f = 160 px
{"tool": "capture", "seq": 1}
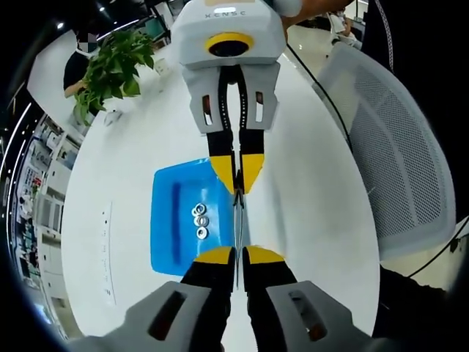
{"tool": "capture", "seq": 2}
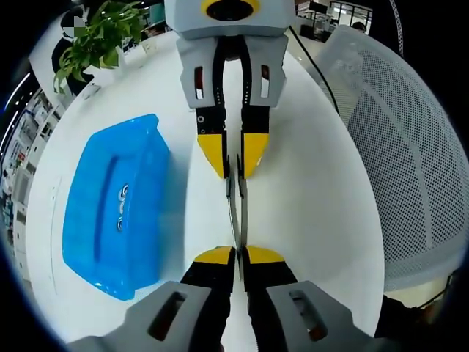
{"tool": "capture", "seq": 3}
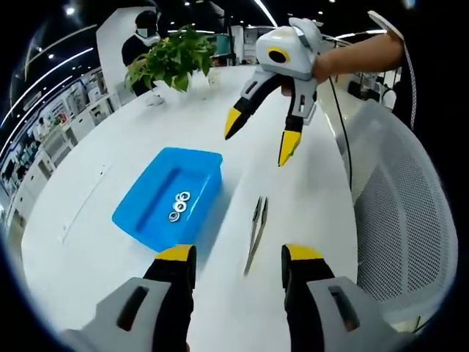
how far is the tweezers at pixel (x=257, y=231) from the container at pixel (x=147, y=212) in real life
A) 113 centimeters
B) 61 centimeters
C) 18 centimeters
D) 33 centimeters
C) 18 centimeters
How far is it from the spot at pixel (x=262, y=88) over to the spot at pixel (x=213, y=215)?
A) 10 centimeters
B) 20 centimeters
B) 20 centimeters
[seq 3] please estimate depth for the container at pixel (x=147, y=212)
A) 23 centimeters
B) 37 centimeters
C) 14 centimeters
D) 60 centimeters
A) 23 centimeters
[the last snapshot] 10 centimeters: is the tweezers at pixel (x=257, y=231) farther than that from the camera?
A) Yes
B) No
A) Yes
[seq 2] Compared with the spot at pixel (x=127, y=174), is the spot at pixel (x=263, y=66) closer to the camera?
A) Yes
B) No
A) Yes
